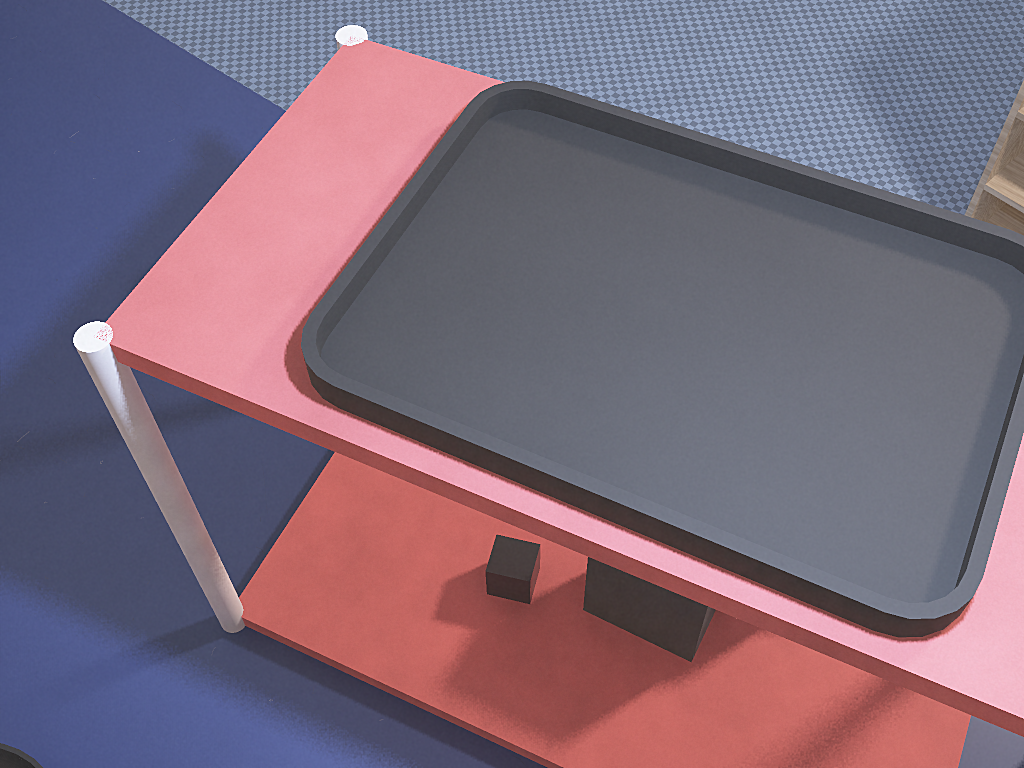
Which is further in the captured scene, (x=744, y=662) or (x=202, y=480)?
(x=202, y=480)

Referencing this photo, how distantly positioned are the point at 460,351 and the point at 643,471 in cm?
9.8

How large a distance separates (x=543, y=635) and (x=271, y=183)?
341mm

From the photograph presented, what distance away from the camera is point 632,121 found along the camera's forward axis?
0.57 m

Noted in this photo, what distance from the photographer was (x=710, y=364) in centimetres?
50.4

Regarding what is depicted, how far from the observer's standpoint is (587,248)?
544 millimetres

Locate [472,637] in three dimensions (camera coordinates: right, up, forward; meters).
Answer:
(-0.025, -0.162, 0.746)

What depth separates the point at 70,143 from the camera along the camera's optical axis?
103.6 cm

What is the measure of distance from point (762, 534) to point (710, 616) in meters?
0.29

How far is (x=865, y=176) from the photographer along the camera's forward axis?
2241 mm

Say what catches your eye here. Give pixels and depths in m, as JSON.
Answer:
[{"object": "tray", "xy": [697, 349], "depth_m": 0.509}]

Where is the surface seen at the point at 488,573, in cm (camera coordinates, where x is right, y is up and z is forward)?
(-1.5, -12.0, 73.8)

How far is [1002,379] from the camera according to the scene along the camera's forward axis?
19.59 inches

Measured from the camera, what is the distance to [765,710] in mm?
717

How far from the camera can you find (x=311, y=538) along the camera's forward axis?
0.79 m

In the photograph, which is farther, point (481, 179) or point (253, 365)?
point (481, 179)

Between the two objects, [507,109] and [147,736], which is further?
[147,736]

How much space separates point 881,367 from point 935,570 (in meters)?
0.10
